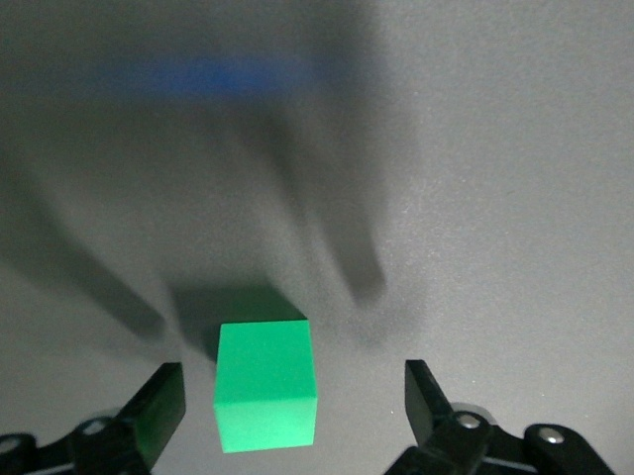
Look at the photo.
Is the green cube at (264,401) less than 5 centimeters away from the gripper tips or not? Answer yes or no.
Yes.
